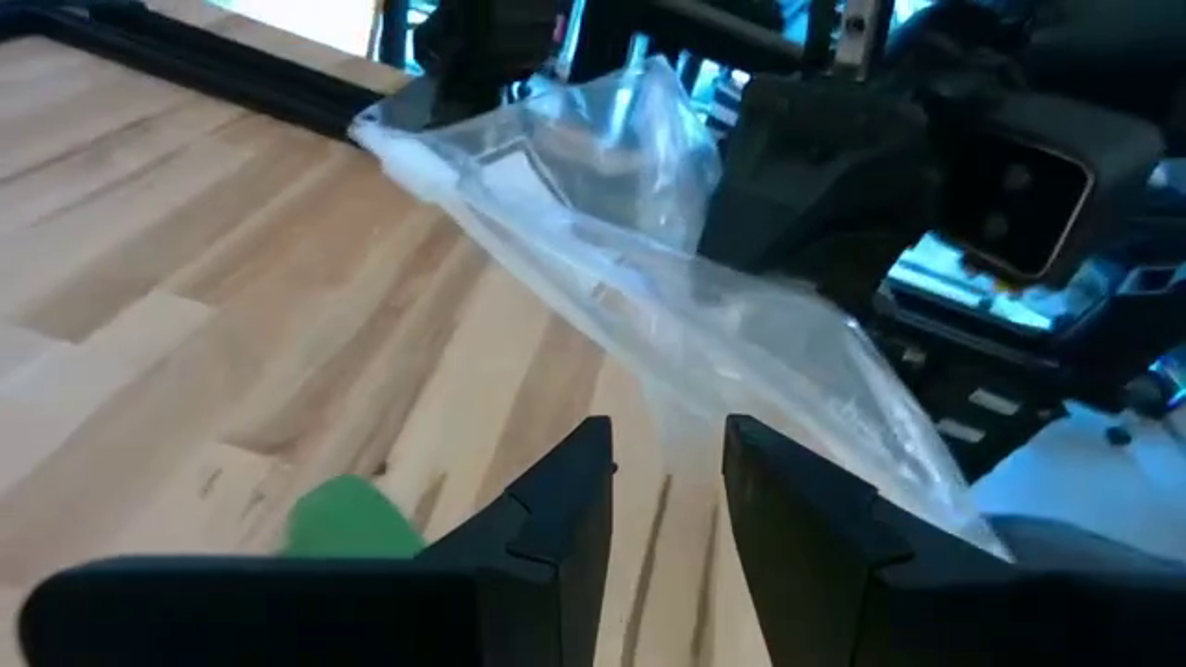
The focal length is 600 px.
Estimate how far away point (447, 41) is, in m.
0.45
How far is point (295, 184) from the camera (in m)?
0.45
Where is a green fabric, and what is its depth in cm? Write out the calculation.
Location: (347, 525)
Edge pixels: (290, 515), (405, 517)
Size in the image = sqrt((405 - 290)**2 + (517 - 515)**2) = 115 px
True size ~ 5.1 cm
Depth = focal length * true size / size in the image = 600 * 5.1 / 115 = 26.6 cm
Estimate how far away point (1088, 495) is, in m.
1.63
